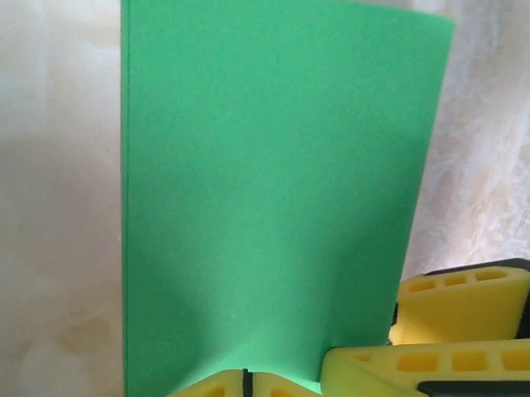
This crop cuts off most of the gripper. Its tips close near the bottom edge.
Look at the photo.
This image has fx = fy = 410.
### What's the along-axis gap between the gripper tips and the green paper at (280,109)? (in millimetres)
25 millimetres along the approach axis.

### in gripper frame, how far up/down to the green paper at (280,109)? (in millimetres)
You'd move 59 millimetres up.

